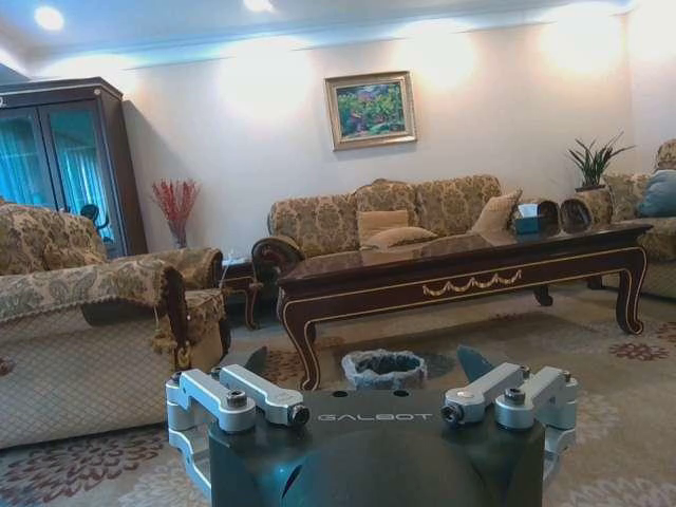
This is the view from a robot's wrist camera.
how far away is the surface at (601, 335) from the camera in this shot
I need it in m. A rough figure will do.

1.99 m.

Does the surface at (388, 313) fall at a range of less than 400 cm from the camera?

Yes.

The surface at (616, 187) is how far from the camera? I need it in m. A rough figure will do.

2.75 m.

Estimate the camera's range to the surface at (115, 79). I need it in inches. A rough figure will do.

144 in.

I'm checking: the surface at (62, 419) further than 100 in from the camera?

No.

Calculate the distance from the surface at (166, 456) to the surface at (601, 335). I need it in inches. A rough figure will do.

77 in.

